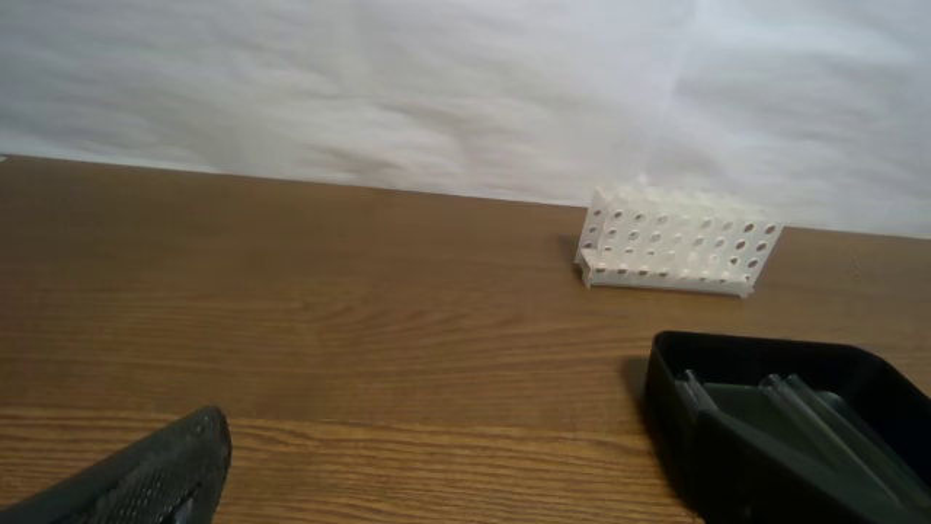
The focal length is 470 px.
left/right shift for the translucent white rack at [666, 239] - Right 194 millimeters.
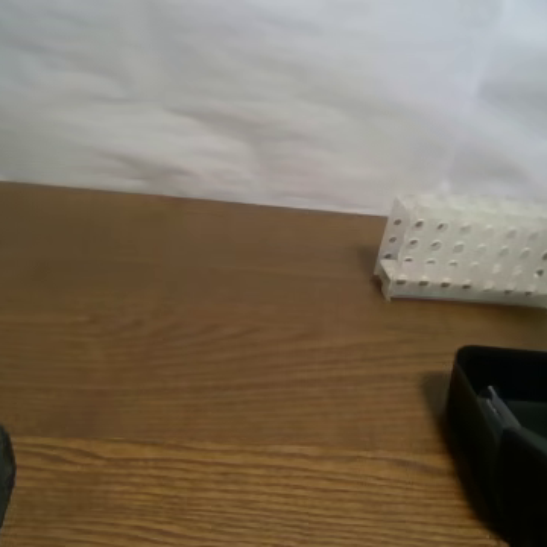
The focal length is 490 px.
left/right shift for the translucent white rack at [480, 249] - Right 204 millimeters.
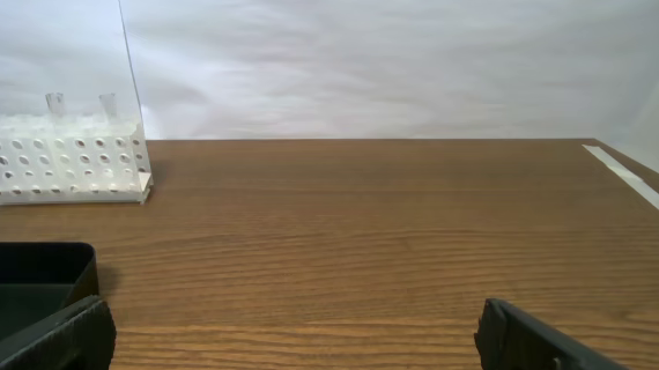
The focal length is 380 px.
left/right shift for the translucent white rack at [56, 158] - Left 291 millimeters.
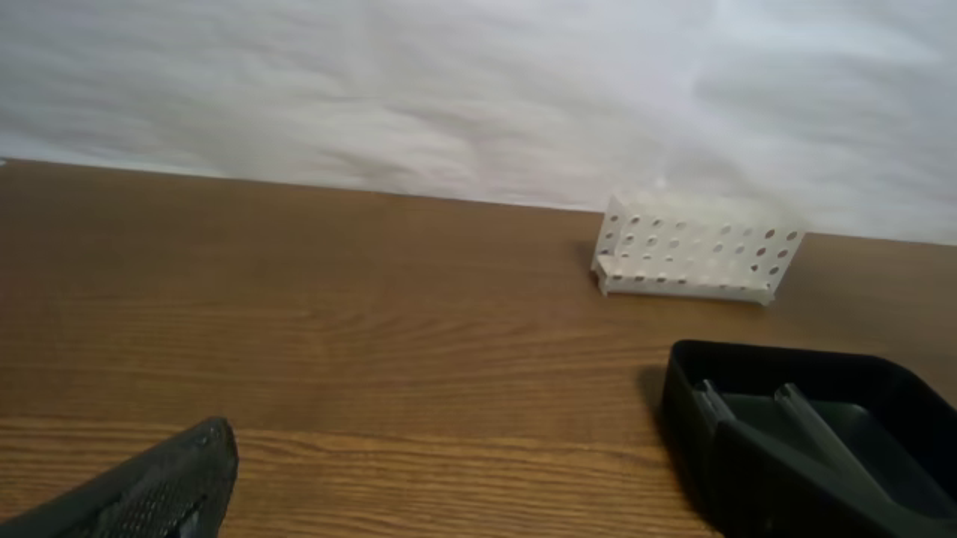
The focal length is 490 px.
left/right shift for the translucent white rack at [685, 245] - Right 194 millimeters.
